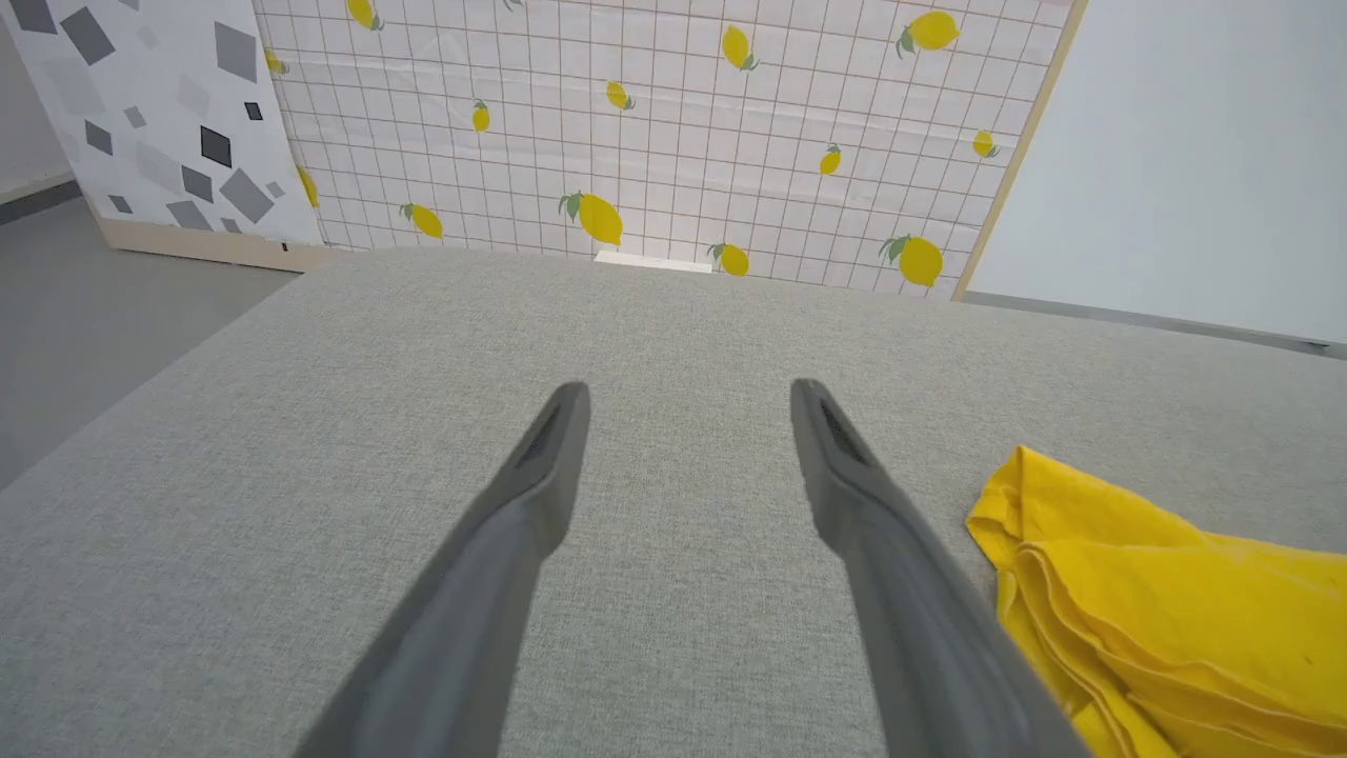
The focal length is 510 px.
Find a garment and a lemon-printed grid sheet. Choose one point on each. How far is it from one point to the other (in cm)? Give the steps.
Garment: at (1175, 622), depth: about 17.8 cm
Lemon-printed grid sheet: at (773, 138), depth: about 82.5 cm
Difference in the image plane: about 45.9 cm
Depth difference = 82.5 - 17.8 = 64.7 cm
Straight-line distance = sqrt(difference in the image plane^2 + depth difference^2) = sqrt(45.9^2 + 64.7^2) = 79.3 cm
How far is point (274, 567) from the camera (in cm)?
20.0
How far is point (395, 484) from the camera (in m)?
0.235
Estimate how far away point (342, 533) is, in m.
0.215
